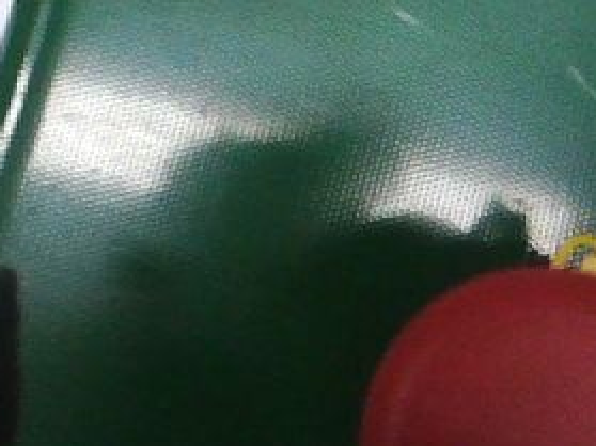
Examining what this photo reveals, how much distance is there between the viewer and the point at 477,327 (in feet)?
0.328

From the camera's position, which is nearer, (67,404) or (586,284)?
(586,284)

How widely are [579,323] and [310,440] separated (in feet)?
0.301

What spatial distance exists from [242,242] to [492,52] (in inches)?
2.14

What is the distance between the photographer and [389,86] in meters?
0.181

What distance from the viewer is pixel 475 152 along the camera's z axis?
0.181 metres

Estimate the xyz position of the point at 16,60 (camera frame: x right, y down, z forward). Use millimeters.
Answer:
(-49, -28, 184)

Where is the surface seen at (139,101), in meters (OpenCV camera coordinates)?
(-0.027, -0.021, 0.182)

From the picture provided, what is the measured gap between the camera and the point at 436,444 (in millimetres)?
99

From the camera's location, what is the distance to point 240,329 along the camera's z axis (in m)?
0.183

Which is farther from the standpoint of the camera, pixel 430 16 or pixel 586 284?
pixel 430 16

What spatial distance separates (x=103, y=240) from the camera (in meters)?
0.183

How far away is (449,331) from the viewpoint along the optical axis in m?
0.101

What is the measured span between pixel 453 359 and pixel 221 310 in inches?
3.46

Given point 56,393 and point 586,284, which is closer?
point 586,284

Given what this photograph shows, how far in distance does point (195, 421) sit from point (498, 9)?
87mm

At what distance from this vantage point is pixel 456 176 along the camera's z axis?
181mm

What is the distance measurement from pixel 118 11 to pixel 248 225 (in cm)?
4.3

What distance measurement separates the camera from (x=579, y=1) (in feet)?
0.588

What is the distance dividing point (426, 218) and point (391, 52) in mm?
29

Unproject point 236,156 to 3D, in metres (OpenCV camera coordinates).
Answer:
(-0.011, -0.011, 0.182)
